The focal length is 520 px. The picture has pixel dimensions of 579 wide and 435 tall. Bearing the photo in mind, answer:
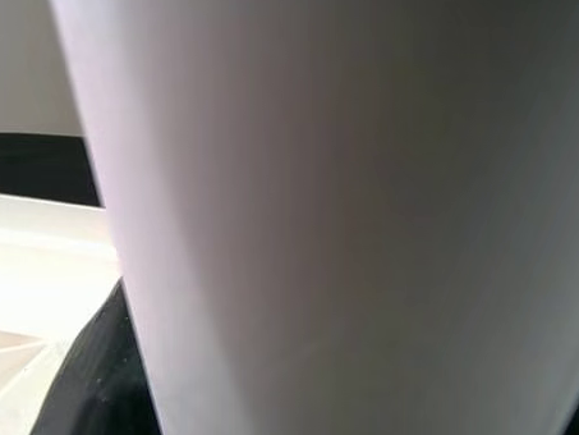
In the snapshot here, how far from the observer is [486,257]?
0.051 meters

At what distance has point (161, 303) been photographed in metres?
0.061

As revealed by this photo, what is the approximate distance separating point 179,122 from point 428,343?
0.034 m

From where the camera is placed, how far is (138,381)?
0.210 feet

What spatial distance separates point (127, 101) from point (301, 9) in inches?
0.82

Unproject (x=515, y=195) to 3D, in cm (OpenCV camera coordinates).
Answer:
(2.1, -0.2, 4.8)

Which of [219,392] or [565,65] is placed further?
[219,392]

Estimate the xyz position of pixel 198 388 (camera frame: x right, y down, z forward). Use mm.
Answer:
(-11, 21, 63)

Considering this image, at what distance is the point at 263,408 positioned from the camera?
0.063 meters

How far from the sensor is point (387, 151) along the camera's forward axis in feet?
0.147

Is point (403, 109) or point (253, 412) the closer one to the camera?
point (403, 109)

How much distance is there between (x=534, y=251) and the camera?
5.1 centimetres

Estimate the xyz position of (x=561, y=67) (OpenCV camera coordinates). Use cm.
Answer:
(2.2, -1.2, 4.2)

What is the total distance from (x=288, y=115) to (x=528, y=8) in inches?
0.82

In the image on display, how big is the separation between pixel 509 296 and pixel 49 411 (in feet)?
0.177

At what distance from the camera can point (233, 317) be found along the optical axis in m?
0.056

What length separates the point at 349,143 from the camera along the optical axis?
1.76 inches

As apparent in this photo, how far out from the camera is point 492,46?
1.60 inches

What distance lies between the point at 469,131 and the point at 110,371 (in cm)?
5.0

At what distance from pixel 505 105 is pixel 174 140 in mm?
30
